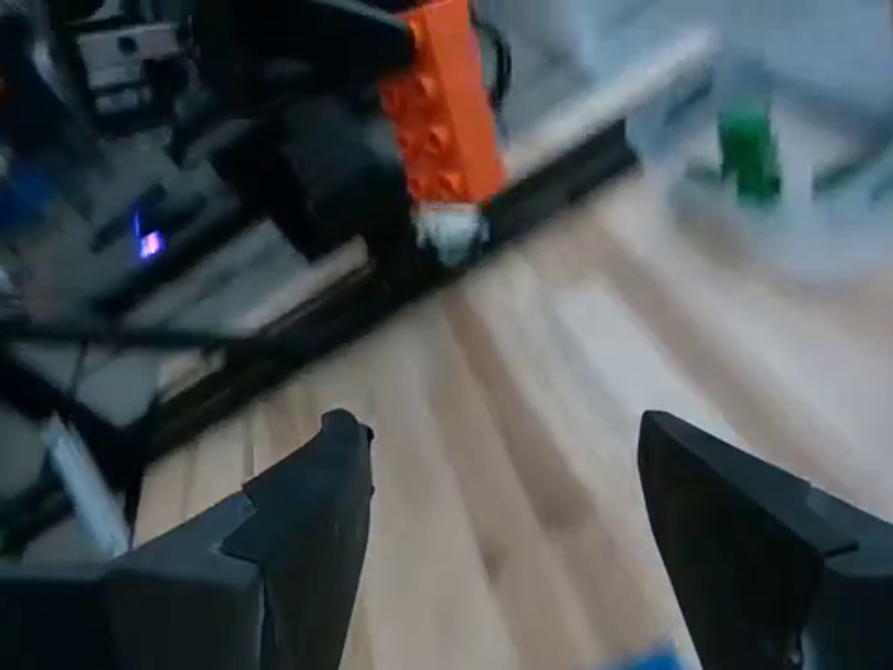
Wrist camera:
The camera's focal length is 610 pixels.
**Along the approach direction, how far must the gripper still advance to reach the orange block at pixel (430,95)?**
13 cm

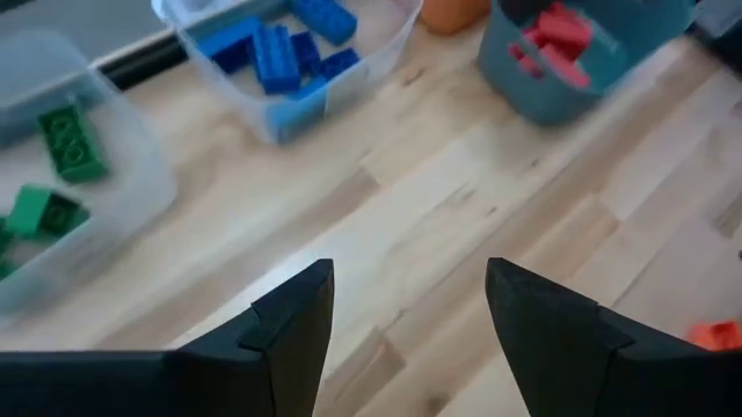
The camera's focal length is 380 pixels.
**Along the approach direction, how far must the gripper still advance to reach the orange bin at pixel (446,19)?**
36 cm

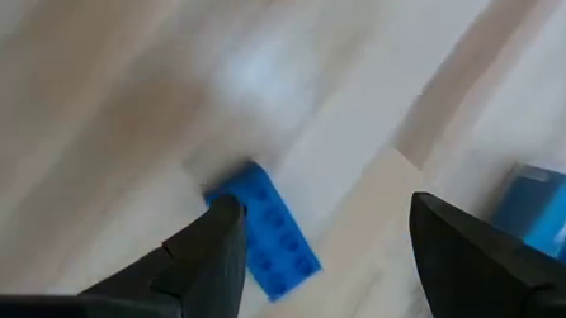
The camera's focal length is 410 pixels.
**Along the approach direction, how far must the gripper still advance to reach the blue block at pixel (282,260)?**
8 cm

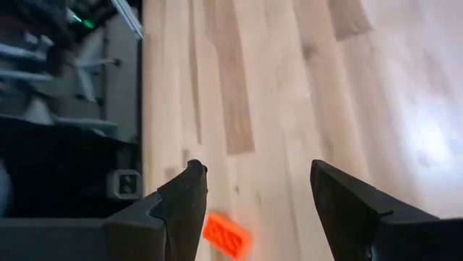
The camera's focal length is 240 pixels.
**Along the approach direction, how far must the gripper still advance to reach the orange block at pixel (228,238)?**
14 cm

